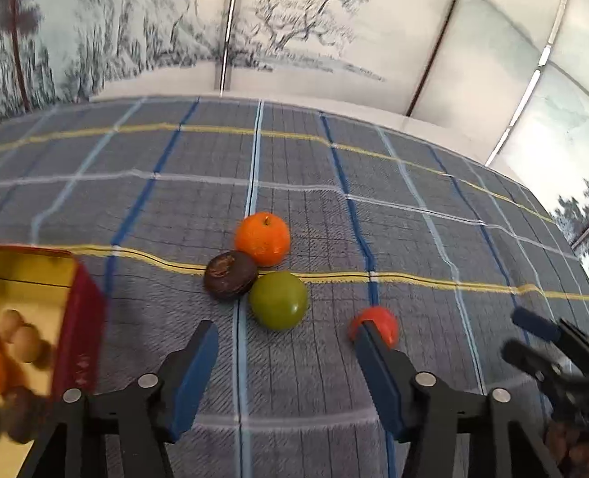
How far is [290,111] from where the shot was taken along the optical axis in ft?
1.378

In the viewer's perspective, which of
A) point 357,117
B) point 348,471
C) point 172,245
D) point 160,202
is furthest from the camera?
point 357,117

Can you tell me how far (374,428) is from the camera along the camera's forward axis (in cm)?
14.5

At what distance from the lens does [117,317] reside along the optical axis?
0.519 ft

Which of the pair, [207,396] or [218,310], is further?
[218,310]

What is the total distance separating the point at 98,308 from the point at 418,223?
1.037 ft

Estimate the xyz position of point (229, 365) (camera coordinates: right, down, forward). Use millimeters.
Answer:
(-41, 79, 158)

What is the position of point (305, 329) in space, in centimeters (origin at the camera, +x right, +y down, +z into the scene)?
(0.8, 6.3, 18.6)

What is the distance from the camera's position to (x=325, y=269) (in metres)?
0.223

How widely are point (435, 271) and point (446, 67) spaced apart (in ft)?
2.142

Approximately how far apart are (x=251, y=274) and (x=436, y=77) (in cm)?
74.5

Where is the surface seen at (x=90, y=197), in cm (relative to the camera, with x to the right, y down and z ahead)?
(-20.4, -4.5, 22.2)

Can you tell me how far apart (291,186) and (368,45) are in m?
0.498

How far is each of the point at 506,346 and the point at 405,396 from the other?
0.148 metres

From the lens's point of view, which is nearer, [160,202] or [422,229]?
[160,202]

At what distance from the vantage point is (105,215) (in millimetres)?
211

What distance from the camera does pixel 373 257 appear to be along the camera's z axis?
24.3 cm

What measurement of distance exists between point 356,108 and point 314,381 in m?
0.511

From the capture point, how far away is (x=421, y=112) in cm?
67.2

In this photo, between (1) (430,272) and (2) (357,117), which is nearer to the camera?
(1) (430,272)

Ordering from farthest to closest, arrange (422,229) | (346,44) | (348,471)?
(346,44) → (422,229) → (348,471)

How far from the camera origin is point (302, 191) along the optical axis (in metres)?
0.284

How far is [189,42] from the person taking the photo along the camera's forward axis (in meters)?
0.444
